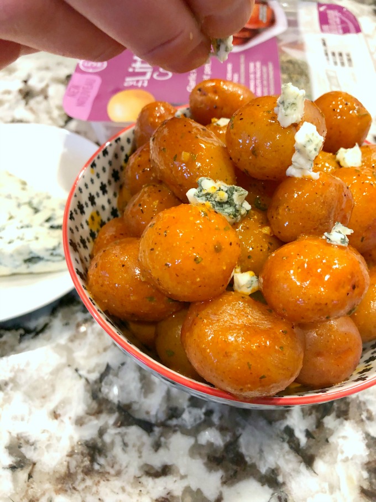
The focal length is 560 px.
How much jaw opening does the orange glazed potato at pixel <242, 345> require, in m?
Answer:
approximately 0.029 m
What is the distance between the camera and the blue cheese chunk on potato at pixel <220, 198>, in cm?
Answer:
approximately 19.4 cm
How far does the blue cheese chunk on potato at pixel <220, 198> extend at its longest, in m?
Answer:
approximately 0.022 m
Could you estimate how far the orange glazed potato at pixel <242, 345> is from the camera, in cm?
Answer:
approximately 17.4 cm
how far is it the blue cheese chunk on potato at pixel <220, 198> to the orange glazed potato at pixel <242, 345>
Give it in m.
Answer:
approximately 0.052 m
